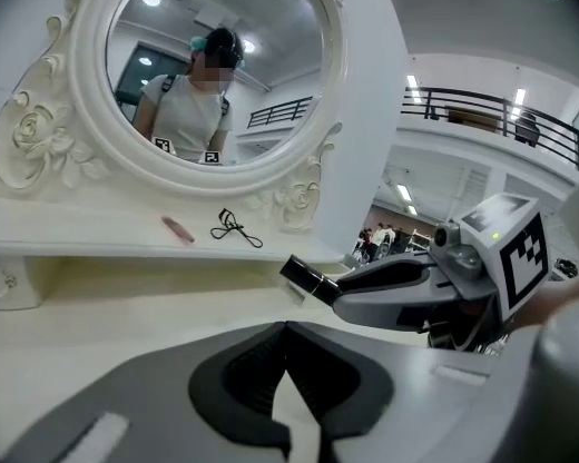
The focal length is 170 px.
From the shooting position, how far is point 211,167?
25.5 centimetres

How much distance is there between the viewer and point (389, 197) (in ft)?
12.577

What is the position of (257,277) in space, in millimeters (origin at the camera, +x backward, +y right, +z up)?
(-348, -68, -99)

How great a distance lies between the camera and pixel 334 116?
37.8 cm

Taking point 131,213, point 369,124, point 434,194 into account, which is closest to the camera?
point 131,213

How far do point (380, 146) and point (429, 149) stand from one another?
2252 mm

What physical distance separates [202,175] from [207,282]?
0.181m

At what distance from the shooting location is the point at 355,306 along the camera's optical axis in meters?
0.126

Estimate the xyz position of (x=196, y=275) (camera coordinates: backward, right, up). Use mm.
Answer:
(-270, -166, -77)

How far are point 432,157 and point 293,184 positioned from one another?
9.985 ft

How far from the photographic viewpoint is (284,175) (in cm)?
35.2

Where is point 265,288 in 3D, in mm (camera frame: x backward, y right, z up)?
(-320, -48, -114)

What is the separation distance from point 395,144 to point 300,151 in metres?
2.842

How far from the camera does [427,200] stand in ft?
11.607

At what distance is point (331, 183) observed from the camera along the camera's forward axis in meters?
0.529

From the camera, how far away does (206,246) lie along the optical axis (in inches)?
7.92

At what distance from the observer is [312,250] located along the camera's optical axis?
1.217 feet

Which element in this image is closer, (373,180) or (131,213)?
(131,213)

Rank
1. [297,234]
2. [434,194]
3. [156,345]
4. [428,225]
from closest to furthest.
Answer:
[156,345], [297,234], [434,194], [428,225]

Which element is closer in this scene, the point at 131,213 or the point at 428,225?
the point at 131,213

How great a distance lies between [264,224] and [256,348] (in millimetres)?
324

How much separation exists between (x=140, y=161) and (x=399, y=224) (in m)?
5.054
